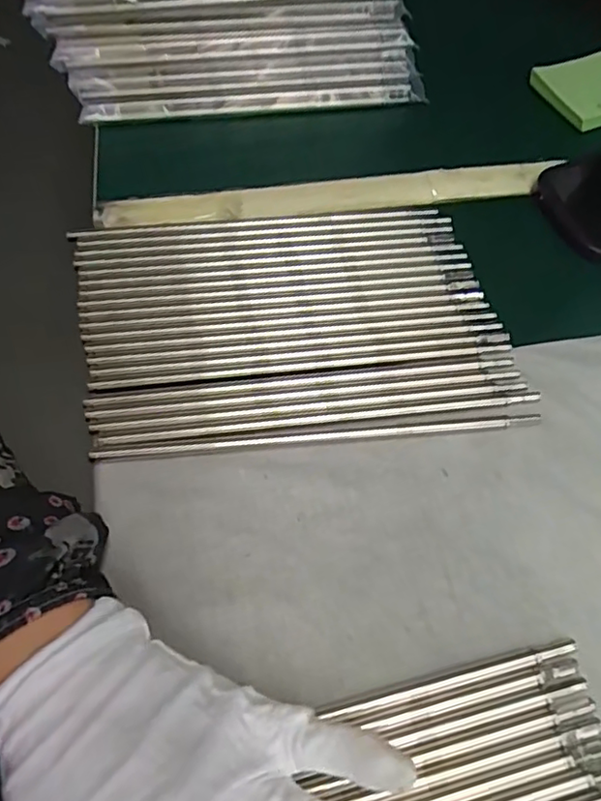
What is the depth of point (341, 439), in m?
0.318
